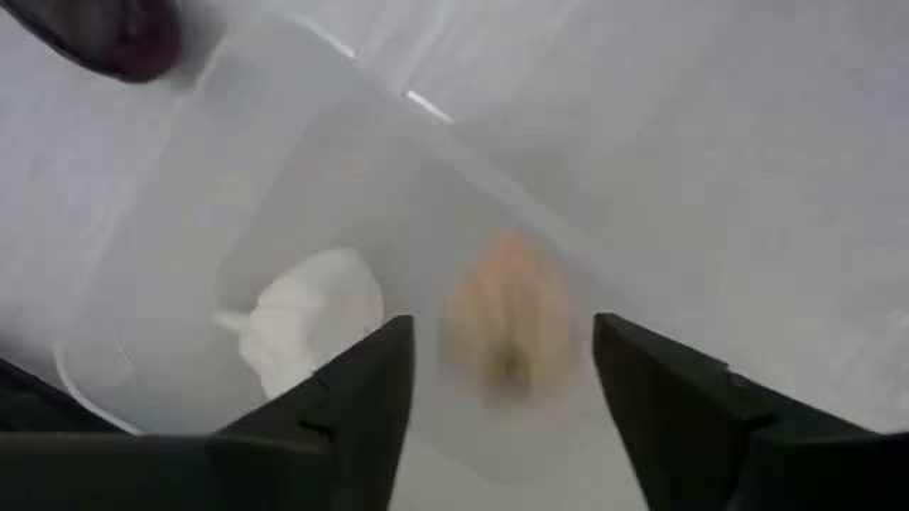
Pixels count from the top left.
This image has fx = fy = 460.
1. Tell me the sideways offset of the white garlic bulb located at (314, 320) relative to the end effector. Answer in a sentence.
Lining my fingers up with the white garlic bulb located at (314, 320) takes a sideways move of 2.2 inches to the left.
2. How far does the hand need to go straight ahead to be even with the white garlic bulb located at (314, 320)? Answer in a sentence.
The along-axis distance from the fingertips to the white garlic bulb located at (314, 320) works out to 1.3 inches.
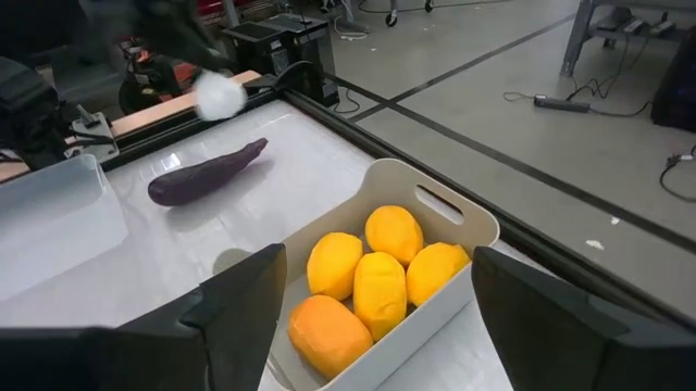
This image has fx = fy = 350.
3. Tell me the sideways offset of the grey bin located at (469, 226) relative to the end effector. Answer in a sentence.
Lining my fingers up with the grey bin located at (469, 226) takes a sideways move of 3.5 inches to the right.
4. How far does the hand need to go straight ahead to be even with the grey bin located at (469, 226)? Answer in a sentence.
The along-axis distance from the fingertips to the grey bin located at (469, 226) works out to 6.8 inches.
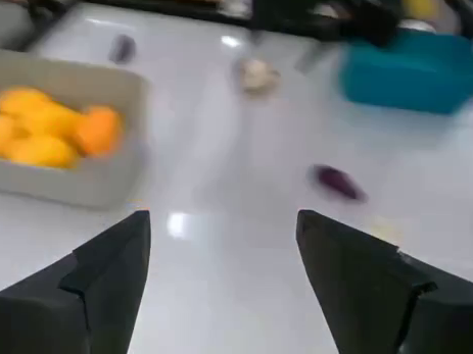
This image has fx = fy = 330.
5. Tell me the sideways offset of the grey basket located at (100, 175) relative to the end effector. Answer in a sentence.
Lining my fingers up with the grey basket located at (100, 175) takes a sideways move of 3.7 inches to the left.
6. How far does the hand need to go straight ahead to be even with the grey basket located at (100, 175)? Answer in a sentence.
The along-axis distance from the fingertips to the grey basket located at (100, 175) works out to 7.1 inches.
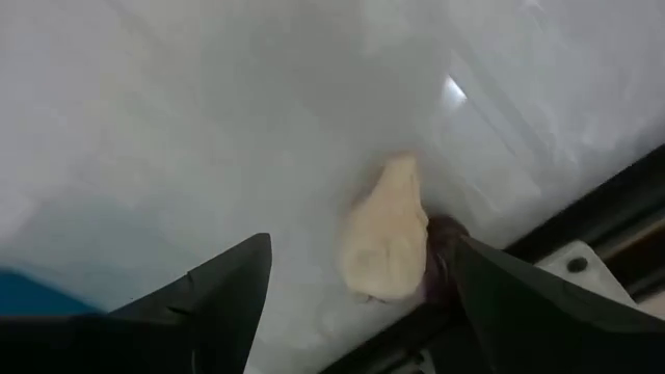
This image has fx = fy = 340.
7. Tell me the sideways offset of the garlic bulb located at (387, 231) relative to the end effector. Answer in a sentence.
Lining my fingers up with the garlic bulb located at (387, 231) takes a sideways move of 0.5 inches to the right.
8. How far does the hand need to go straight ahead to be even with the garlic bulb located at (387, 231)? Answer in a sentence.
The along-axis distance from the fingertips to the garlic bulb located at (387, 231) works out to 1.6 inches.
